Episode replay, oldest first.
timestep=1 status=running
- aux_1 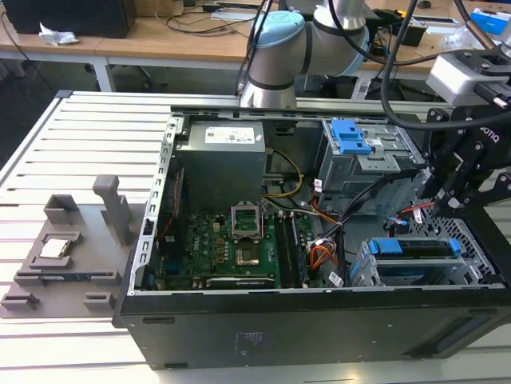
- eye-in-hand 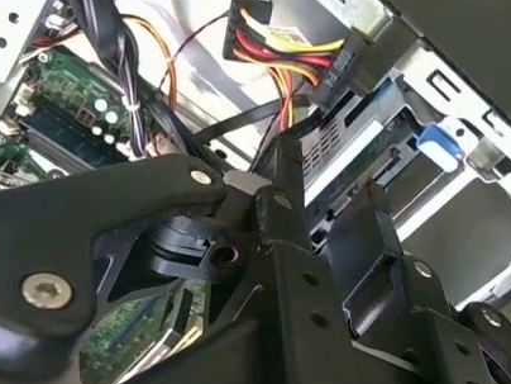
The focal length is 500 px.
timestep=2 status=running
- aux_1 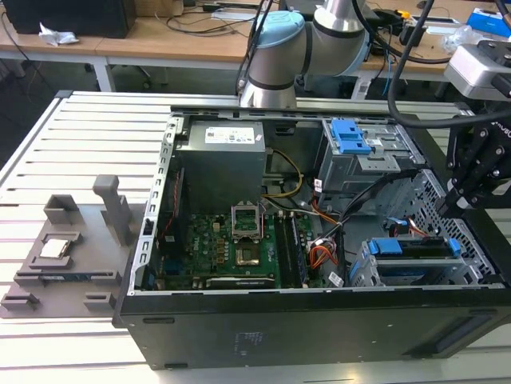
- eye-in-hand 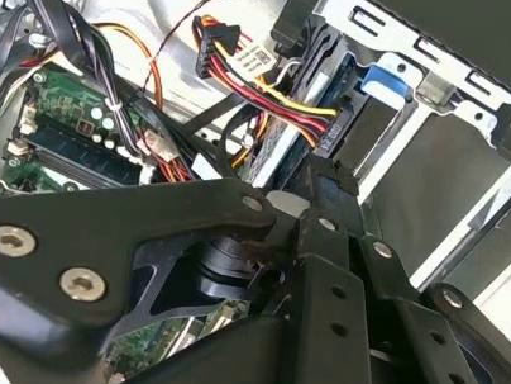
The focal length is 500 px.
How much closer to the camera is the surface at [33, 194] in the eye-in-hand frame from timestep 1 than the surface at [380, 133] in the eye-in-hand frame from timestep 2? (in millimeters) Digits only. 117
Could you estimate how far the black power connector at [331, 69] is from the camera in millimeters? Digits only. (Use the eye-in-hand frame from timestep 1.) 148
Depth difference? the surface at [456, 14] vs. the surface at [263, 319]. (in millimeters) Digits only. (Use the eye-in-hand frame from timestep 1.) 64
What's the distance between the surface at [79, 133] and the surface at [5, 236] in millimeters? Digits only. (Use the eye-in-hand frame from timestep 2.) 305
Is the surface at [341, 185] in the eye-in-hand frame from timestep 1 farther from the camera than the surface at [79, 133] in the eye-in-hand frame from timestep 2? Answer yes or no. No.
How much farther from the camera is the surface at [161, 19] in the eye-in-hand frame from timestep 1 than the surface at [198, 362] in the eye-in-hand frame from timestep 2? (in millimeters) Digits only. 254
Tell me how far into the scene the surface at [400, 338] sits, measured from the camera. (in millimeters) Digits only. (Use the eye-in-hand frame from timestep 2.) 93
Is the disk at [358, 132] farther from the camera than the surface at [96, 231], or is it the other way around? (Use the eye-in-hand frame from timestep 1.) disk at [358, 132]
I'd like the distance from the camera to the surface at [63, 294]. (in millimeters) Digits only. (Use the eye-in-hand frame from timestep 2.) 69
